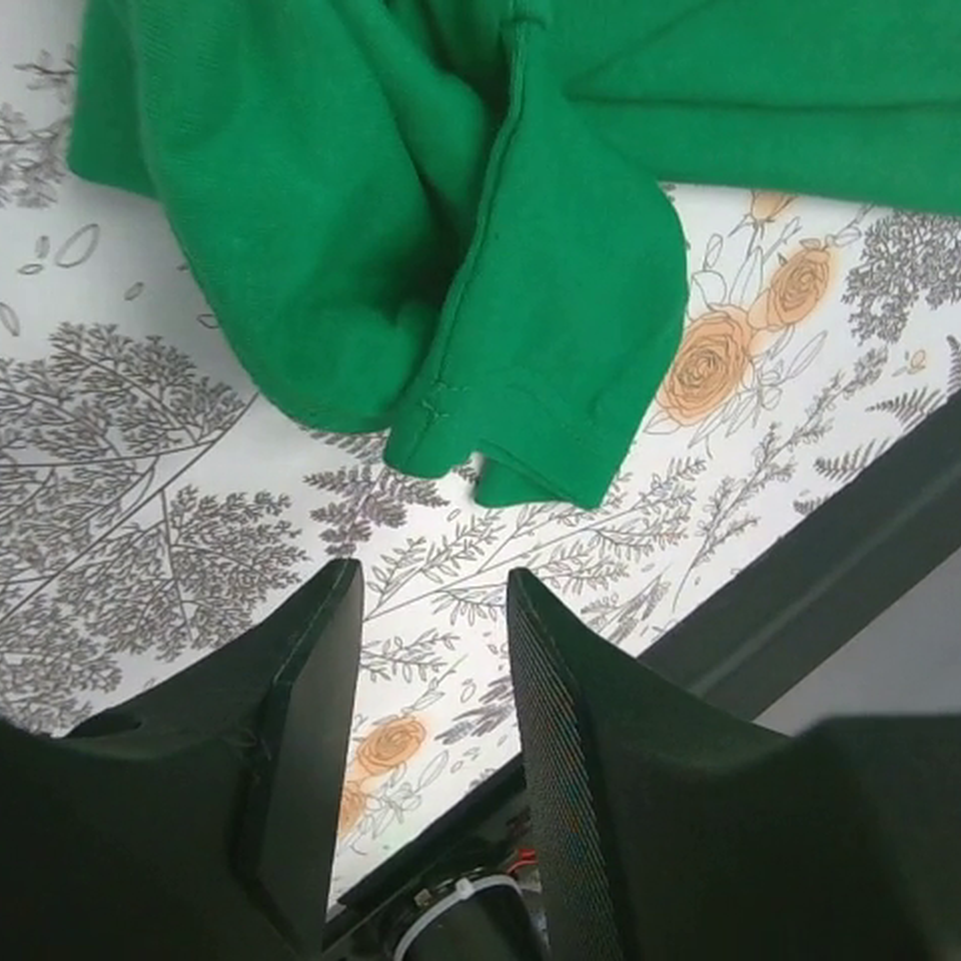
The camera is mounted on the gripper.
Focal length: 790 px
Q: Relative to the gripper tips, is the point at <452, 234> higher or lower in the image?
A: higher
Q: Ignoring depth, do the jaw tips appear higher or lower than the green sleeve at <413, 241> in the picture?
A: lower
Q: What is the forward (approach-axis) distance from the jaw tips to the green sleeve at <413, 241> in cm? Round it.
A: 5
